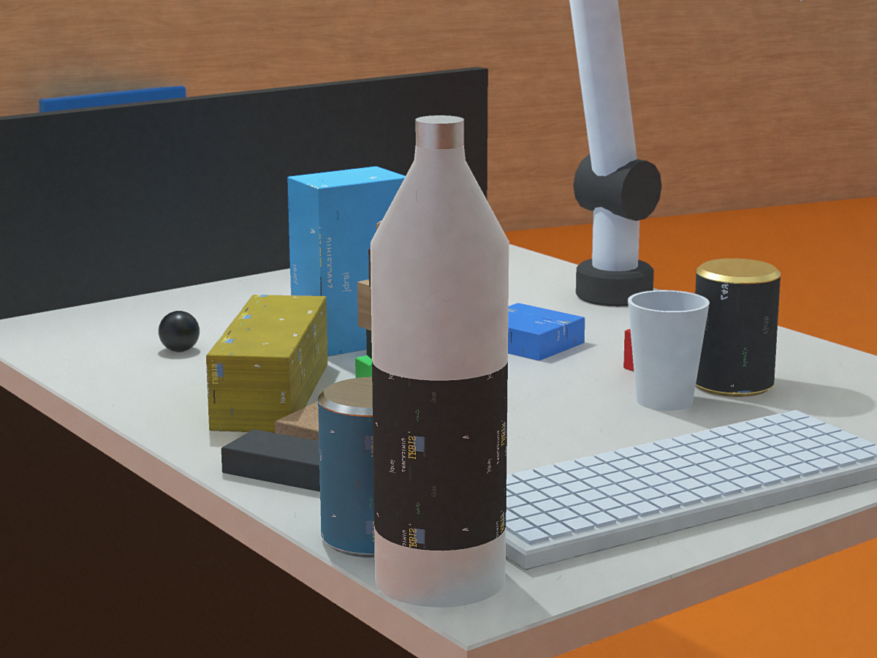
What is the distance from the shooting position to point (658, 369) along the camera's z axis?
143.7cm

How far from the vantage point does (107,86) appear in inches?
164.74

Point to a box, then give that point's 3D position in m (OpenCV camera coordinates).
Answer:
(267, 362), at (-0.141, 0.027, 1.380)

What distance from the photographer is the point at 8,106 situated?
13.477ft

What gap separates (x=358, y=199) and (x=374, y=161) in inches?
15.33

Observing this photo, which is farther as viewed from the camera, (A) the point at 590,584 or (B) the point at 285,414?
(B) the point at 285,414

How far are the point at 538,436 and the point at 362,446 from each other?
11.49 inches

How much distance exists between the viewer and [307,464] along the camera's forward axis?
4.173 feet

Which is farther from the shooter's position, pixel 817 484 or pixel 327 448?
pixel 817 484

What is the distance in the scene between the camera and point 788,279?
13.779ft

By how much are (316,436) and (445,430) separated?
315 mm

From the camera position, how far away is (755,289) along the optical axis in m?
1.453

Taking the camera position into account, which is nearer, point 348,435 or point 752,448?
point 348,435

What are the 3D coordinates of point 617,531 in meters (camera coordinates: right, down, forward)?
(0.126, 0.142, 1.171)

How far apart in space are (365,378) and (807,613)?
1.413 meters

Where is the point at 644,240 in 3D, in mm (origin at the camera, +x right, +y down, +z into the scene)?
(567, -245, 4604)

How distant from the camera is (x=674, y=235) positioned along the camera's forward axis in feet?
15.292

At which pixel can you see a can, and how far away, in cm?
(738, 326), 146.2 cm

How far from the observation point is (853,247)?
4.520m
